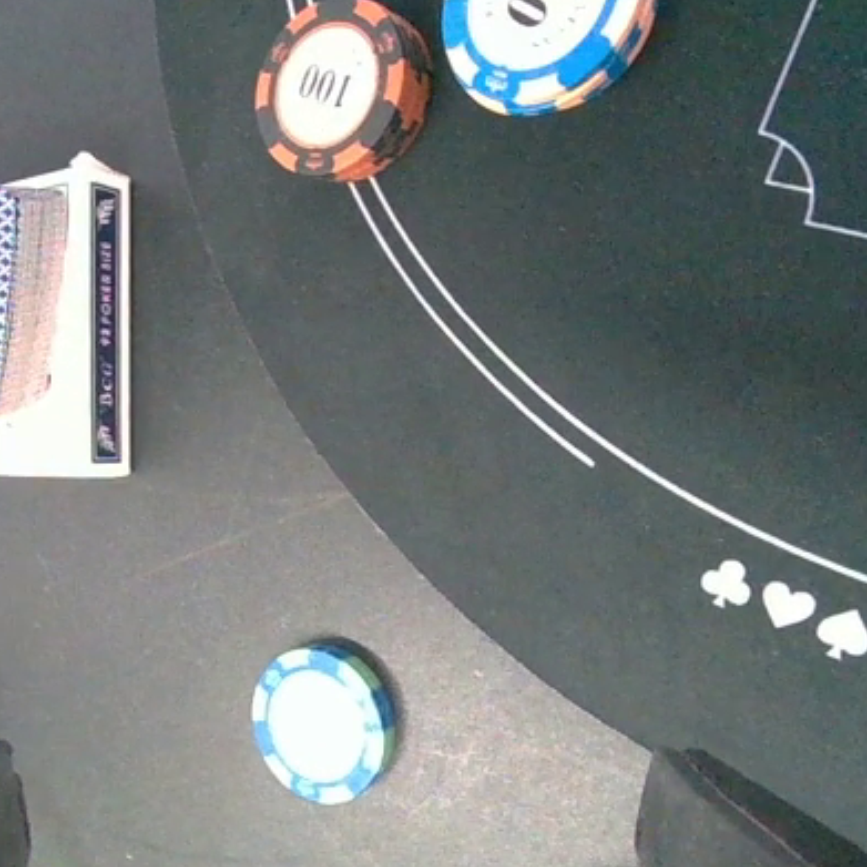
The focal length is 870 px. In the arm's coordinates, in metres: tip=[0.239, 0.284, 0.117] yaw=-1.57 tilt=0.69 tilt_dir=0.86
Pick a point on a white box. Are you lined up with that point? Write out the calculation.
White box: at (67, 435)
Spot straight below the gripper: (597, 636)
Error right in the image: about -0.146 m
Error up in the image: about 0.046 m
Image right, in the arm's axes = (cos(yaw), sin(yaw)) = (cos(-1.57), sin(-1.57)) = (0.001, -1.000)
Image up, in the arm's axes = (-sin(yaw), cos(yaw)) = (1.000, 0.001)
Move = error right * image right + error up * image up = -0.146 * (0.001, -1.000) + 0.046 * (1.000, 0.001) = (0.046, 0.146) m
New position = tip + move = (0.239, 0.284) + (0.046, 0.146) = (0.285, 0.430) m
Distance to move = sqrt(0.046^2 + 0.146^2) = 0.153 m
Lined up (within 0.02 m)? 0.153 >= 0.02, so no
